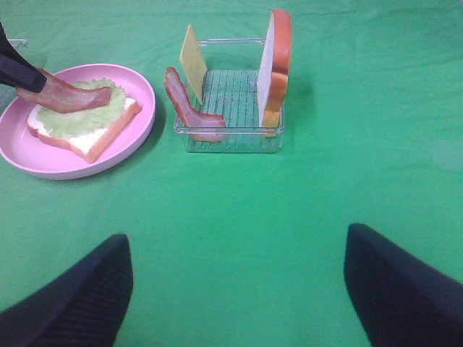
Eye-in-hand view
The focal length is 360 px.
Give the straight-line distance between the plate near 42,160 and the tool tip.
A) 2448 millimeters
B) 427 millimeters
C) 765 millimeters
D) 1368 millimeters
B)
